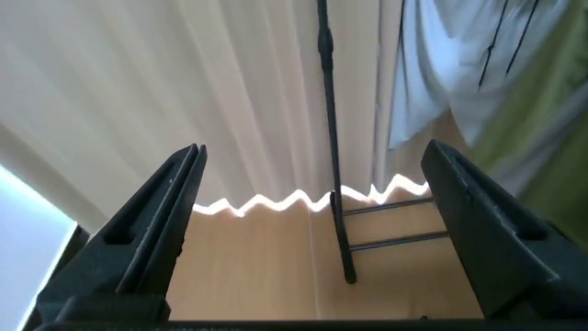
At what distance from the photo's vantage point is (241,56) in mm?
847

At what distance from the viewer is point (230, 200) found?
1.353 m

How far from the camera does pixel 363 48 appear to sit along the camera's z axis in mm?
854

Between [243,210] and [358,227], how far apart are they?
53.5 cm

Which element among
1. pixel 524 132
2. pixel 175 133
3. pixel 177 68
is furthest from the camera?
pixel 175 133

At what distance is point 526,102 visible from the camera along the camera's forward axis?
2.246 ft

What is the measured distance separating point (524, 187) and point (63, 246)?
1851mm

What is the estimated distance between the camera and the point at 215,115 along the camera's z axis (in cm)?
104.4

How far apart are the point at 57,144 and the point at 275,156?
30.92 inches

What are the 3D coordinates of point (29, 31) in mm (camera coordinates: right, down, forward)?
(-672, -338, 791)

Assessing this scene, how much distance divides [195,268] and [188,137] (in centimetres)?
58.5

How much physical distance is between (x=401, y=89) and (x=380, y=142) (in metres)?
0.228

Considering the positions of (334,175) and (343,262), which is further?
(343,262)

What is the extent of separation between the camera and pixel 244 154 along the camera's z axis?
1.202 m

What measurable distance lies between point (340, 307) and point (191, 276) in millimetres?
624

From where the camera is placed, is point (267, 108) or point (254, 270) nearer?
point (267, 108)

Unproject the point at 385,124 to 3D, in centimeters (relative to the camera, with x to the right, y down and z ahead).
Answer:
(33.4, -13.1, 104.1)

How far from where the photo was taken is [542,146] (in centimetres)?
72.4

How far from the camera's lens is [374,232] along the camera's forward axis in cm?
124.3

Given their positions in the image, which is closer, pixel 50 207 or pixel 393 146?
pixel 393 146

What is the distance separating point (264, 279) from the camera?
119.3 centimetres

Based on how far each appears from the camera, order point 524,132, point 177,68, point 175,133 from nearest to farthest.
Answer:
1. point 524,132
2. point 177,68
3. point 175,133

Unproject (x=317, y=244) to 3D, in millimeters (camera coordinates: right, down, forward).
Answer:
(120, 339, 1256)
